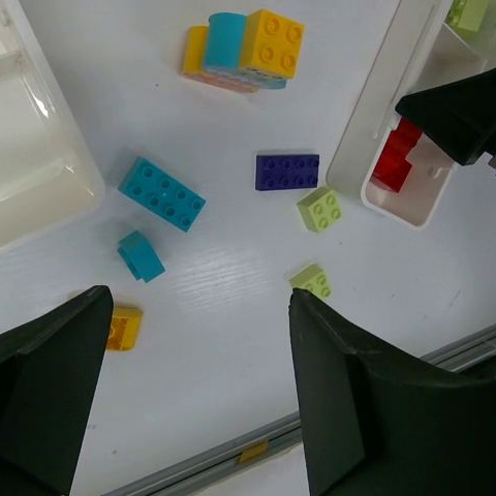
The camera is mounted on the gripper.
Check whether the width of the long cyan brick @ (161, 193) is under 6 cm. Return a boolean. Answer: true
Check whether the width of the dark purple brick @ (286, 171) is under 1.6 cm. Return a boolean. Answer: false
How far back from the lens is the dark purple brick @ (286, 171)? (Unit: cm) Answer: Somewhere near 37.1 cm.
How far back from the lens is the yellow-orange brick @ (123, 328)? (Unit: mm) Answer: That's 337 mm.
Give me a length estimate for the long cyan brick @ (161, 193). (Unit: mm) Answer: Estimated 65 mm.
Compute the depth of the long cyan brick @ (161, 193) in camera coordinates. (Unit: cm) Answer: About 31.9 cm from the camera.
